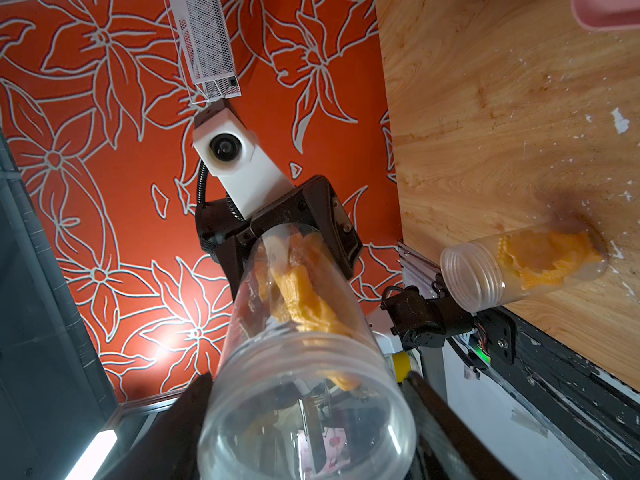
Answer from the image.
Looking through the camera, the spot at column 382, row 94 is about seventy centimetres away.
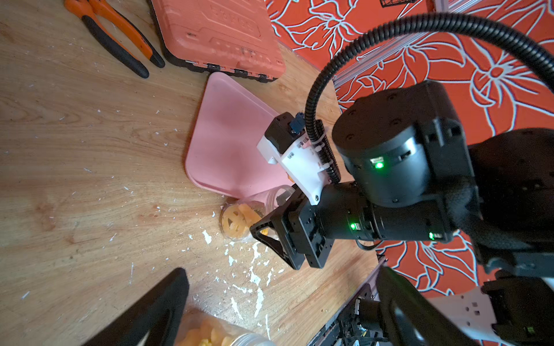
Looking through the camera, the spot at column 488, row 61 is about fifty-eight centimetres away.
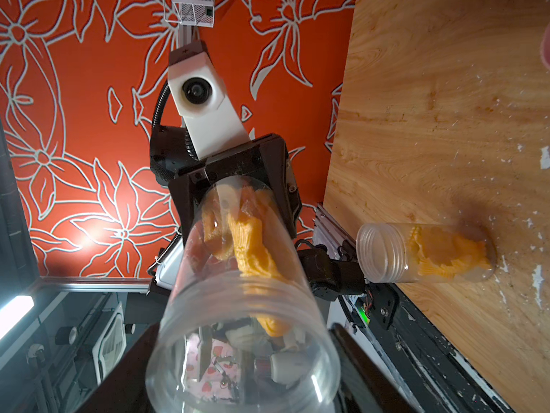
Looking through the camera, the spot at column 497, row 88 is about thirty centimetres away.
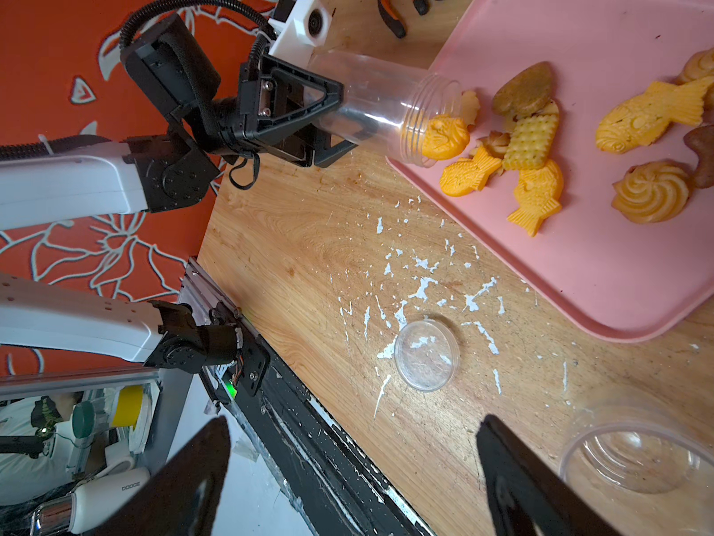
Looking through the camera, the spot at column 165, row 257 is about seventy centimetres away.
